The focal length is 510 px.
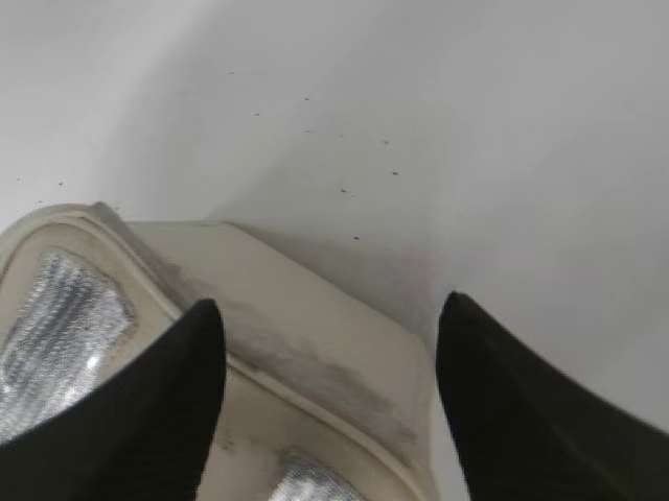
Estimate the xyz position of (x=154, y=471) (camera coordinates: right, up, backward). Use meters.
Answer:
(-0.027, -0.036, -0.078)

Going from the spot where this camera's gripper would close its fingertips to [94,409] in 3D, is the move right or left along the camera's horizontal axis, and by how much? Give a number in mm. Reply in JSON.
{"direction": "left", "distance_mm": 34}

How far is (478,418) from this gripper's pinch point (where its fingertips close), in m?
0.039

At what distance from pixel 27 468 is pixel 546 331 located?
0.233 m

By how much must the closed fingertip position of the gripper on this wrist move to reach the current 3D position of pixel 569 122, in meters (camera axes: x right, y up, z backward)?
(0.111, 0.077, -0.122)

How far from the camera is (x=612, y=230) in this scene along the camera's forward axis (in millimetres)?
241

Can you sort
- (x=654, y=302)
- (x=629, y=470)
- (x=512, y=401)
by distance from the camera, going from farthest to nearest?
(x=654, y=302) > (x=512, y=401) > (x=629, y=470)

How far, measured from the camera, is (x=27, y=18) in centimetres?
30.3

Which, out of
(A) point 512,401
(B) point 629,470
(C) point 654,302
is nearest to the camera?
(B) point 629,470

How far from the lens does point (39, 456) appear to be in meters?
0.064

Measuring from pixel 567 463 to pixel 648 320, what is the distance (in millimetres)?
215

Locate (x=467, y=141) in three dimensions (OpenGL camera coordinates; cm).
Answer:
(6.4, 4.4, -25.2)

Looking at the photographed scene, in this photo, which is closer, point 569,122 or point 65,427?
point 65,427

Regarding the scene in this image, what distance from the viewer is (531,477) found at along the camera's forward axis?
7.1 cm

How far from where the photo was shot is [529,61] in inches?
9.69

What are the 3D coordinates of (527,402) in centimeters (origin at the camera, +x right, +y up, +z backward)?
(2.8, -2.5, -7.6)

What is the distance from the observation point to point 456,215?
0.834 feet

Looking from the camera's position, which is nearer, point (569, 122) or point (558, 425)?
point (558, 425)

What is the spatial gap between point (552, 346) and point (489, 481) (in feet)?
0.579

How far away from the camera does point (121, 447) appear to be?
0.067 m

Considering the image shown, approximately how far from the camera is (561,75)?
24.3 centimetres

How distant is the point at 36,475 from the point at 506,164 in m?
0.231

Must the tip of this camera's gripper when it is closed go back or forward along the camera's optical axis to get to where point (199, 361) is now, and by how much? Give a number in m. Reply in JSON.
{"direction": "back", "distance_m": 0.022}

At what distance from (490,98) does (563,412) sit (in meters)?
0.203

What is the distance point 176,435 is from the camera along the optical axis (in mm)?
89

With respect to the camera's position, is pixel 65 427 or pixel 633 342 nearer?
pixel 65 427

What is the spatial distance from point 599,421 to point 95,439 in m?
0.068
